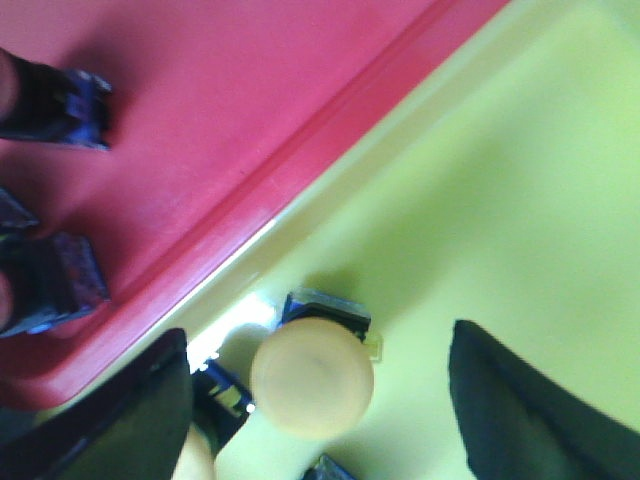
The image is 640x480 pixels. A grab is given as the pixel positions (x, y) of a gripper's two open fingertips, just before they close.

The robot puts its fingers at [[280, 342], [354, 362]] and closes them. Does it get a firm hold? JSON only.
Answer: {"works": false, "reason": "too_narrow"}

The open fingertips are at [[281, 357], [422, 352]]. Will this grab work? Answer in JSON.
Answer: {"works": false, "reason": "finger_hits_object"}

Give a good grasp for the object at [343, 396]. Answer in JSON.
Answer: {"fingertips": [[236, 333], [399, 371]]}

